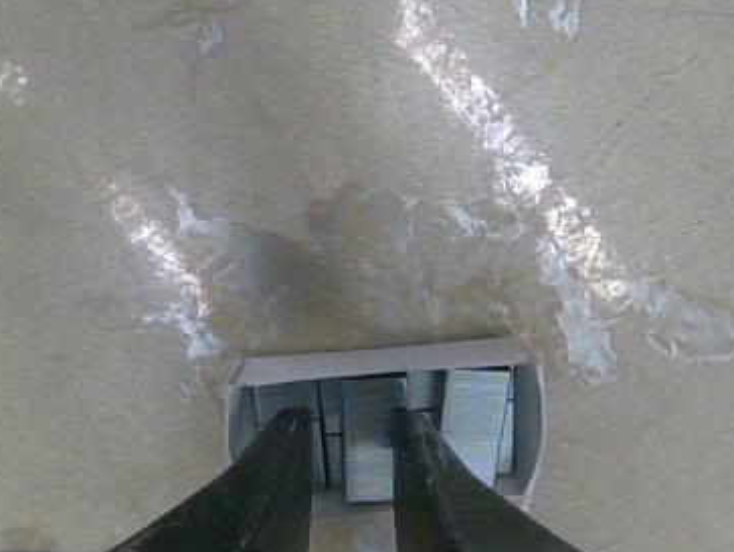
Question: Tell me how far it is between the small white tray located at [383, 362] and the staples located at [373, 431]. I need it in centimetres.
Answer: 1.4 centimetres

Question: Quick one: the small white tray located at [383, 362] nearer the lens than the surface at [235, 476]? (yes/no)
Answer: No

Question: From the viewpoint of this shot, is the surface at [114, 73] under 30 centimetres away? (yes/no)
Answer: Yes

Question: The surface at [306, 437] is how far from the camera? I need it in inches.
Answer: 5.0 inches

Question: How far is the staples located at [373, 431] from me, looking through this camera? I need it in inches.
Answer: 6.0 inches

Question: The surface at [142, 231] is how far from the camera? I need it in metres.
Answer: 0.148 metres

